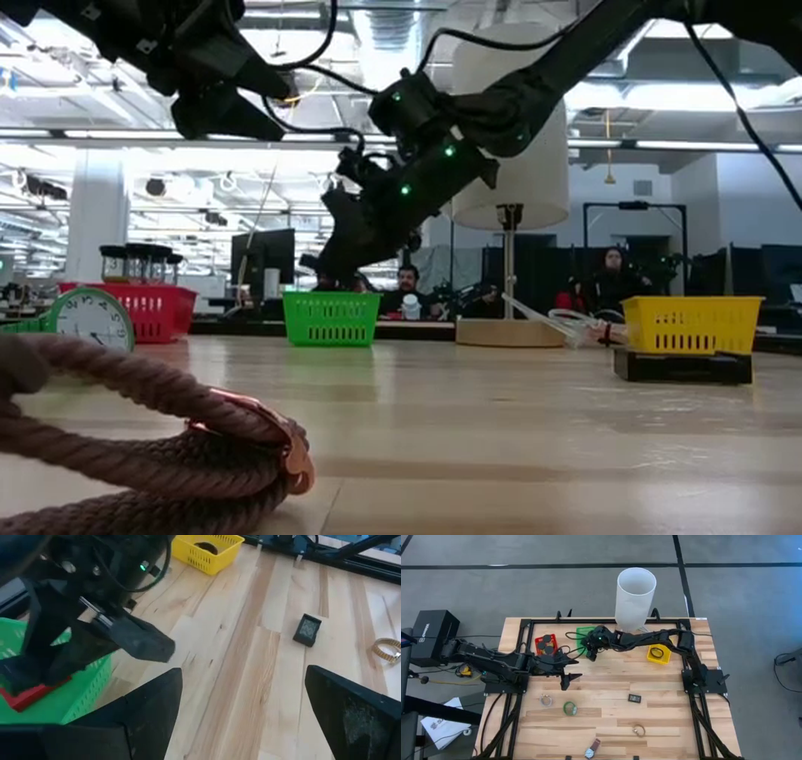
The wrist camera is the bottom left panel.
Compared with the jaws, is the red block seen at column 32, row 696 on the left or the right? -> left
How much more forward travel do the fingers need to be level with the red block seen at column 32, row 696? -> about 0.123 meters
